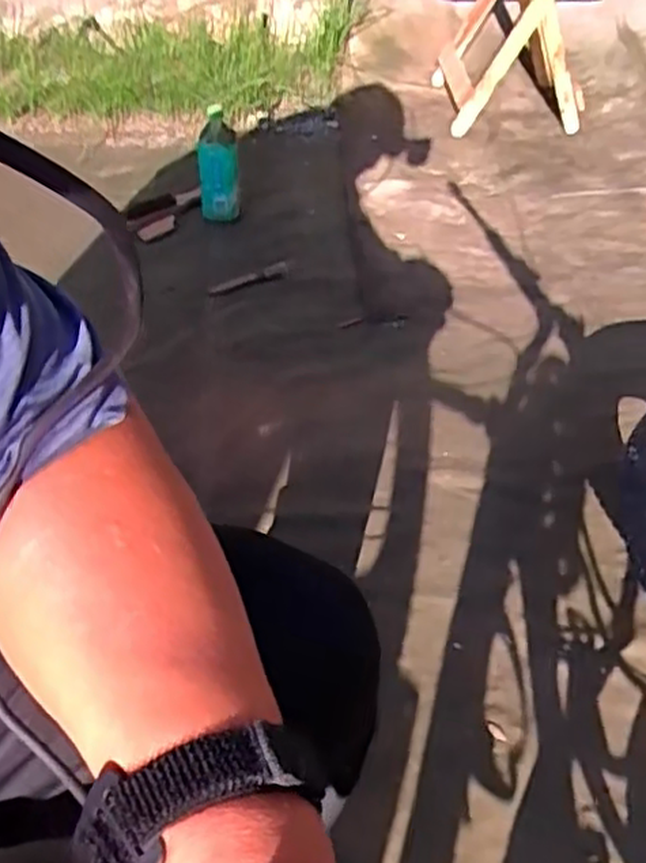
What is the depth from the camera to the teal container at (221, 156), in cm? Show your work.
Opposite edges: (215, 103), (221, 223)
Real span parallel to the image plane ≈ 25.6 cm
Apparent span = √((221 - 215)² + (223 - 103)²) = 120 px
Focal length ≈ 790 px
Depth = focal length × real span / apparent span = 790 × 25.6 / 120 = 168.5 cm
